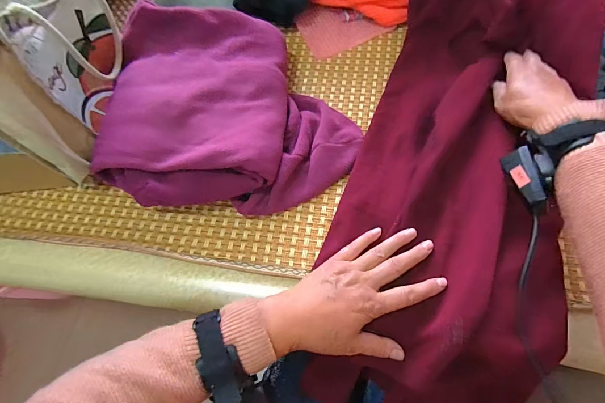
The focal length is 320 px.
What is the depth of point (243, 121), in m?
0.397
